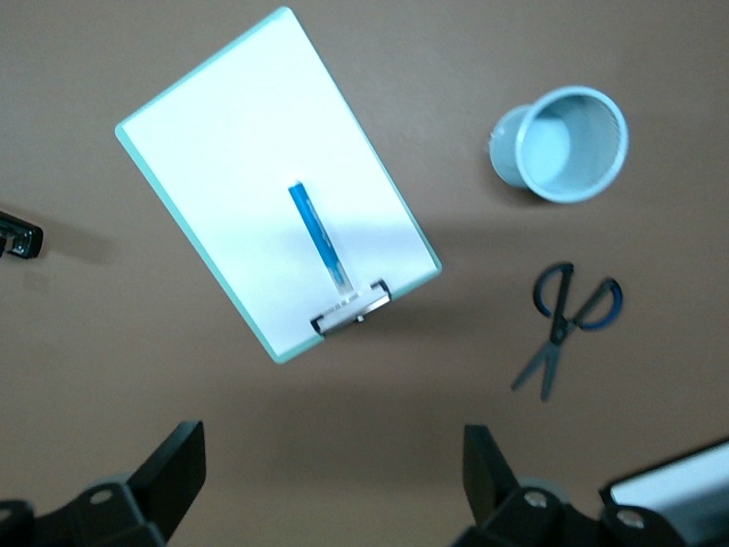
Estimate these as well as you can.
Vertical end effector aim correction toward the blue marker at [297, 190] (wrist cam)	Up
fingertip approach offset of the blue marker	30.3 cm
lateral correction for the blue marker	Left
